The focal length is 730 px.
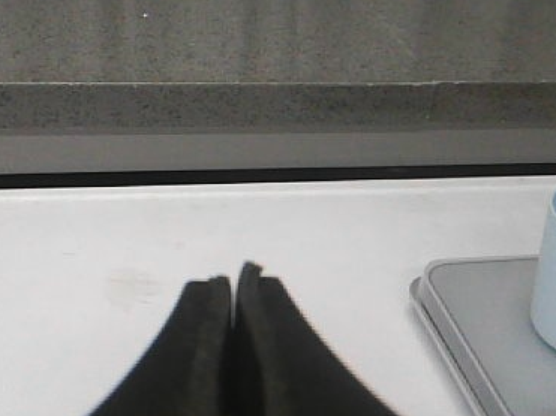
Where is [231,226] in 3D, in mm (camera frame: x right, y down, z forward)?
(-36, 15, 574)

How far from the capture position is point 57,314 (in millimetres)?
476

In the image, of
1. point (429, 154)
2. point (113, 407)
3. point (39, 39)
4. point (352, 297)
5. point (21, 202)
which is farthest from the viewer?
point (429, 154)

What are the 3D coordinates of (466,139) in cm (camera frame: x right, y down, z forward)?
(16.5, -6.0, 65.6)

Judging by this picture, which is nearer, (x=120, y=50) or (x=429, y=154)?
(x=120, y=50)

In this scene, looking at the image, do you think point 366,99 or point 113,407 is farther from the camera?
point 366,99

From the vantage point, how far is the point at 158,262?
1.737 feet

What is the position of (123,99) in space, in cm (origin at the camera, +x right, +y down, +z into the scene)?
(-12.0, -8.4, 56.1)

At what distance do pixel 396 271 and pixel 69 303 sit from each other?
0.23 metres

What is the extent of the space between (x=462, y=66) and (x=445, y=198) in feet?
0.37

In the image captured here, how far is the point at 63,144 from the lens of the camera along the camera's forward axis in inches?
22.77

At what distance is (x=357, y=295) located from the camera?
522 millimetres

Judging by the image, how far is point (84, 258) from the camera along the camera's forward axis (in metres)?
0.53

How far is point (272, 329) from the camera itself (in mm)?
102

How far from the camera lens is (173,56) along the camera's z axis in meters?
0.61

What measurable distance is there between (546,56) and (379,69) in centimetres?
16.6

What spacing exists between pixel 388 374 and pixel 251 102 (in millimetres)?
237

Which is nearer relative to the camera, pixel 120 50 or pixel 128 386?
pixel 128 386

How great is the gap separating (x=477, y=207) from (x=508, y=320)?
0.629 ft

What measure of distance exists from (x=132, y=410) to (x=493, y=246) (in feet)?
1.76

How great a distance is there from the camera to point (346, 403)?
8.2 cm

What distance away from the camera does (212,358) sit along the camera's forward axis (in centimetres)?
9.6

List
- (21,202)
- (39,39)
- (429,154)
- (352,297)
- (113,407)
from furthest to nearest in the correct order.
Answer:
(429,154) > (39,39) > (21,202) > (352,297) > (113,407)
